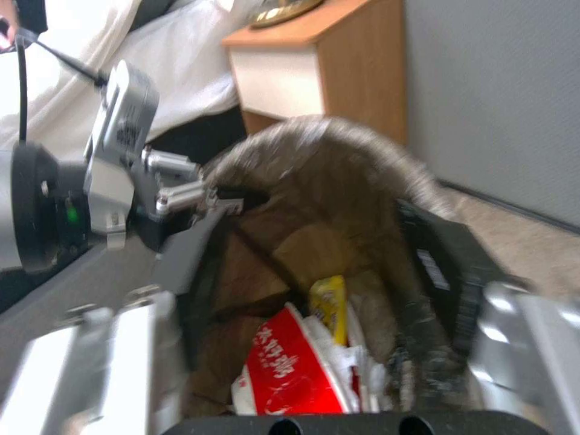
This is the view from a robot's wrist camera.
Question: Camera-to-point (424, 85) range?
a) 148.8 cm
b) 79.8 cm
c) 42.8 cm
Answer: b

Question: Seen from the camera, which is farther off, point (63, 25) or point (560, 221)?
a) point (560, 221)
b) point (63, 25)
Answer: a

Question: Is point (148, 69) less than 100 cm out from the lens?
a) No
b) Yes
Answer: b

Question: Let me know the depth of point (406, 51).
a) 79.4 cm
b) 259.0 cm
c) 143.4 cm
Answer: a

